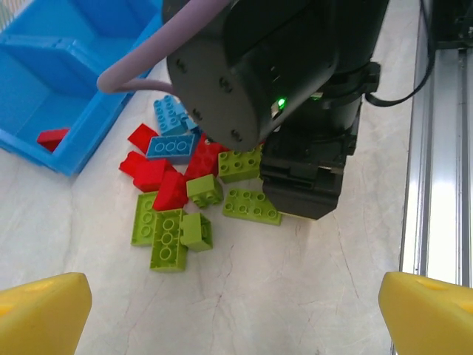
<question>To swap the red lego seen at <142, 136> and the long lime green brick seen at <248, 205>, which way should someone at the camera slide the red lego seen at <142, 136>, right or left?</question>
<answer>right</answer>
<question>Sweeping the long lime green brick seen at <248, 205> closer to the red lego seen at <142, 136>: fingers go on which side of the long lime green brick seen at <248, 205>, right or left, in the camera view?</question>
<answer>right</answer>
